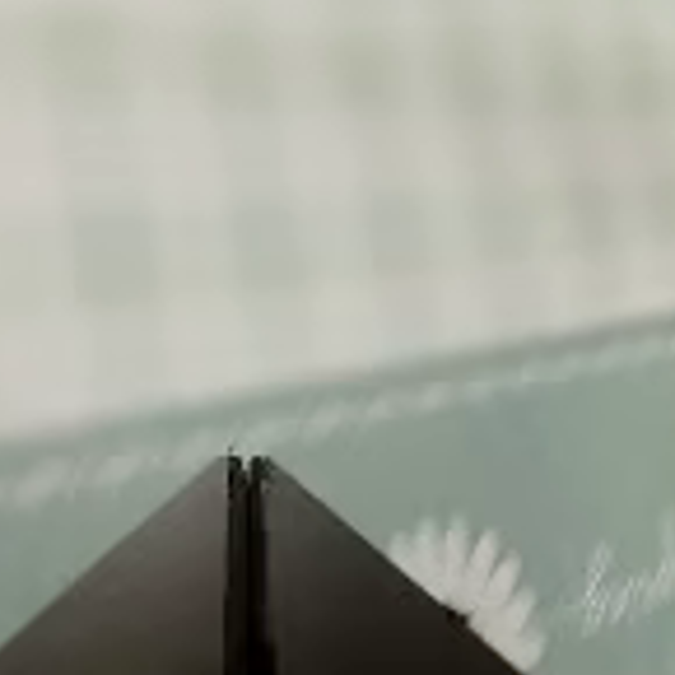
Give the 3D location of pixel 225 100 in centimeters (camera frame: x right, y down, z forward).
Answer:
(-5.0, -10.7, 49.9)

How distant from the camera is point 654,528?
2.093ft

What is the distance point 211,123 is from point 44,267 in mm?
109

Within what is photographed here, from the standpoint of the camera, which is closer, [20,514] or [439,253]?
[20,514]

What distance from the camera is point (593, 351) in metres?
0.639

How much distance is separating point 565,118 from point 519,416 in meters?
0.188

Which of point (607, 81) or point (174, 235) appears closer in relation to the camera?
point (174, 235)

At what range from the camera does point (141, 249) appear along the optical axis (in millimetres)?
463

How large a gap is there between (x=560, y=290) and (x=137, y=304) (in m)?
0.270

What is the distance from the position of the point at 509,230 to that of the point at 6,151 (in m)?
0.290

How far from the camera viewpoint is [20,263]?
0.426m

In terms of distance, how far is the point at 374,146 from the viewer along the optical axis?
1.838 feet

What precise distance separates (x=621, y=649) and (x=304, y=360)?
242 mm

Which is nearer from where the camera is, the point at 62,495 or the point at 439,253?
the point at 62,495

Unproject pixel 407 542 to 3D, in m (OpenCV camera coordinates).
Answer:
(0.032, 0.095, 0.524)

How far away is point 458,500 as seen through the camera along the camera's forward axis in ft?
1.804

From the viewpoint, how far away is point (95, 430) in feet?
1.427

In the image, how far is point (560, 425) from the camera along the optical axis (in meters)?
0.609

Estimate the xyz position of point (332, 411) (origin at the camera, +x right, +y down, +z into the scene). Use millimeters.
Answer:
(-2, 34, 513)

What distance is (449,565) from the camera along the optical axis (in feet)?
1.763

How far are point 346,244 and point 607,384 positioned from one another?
194 mm
